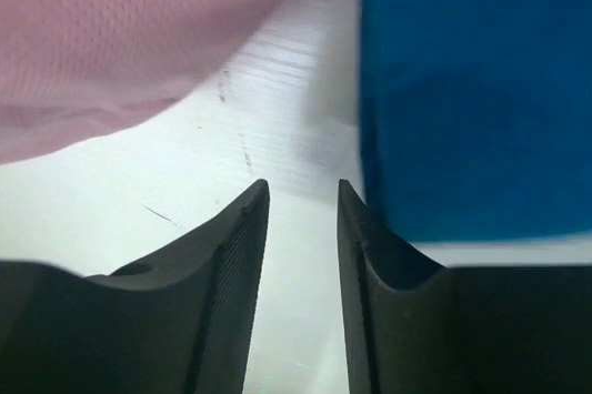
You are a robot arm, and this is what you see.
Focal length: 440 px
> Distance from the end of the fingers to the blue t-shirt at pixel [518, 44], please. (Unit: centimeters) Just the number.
8.1
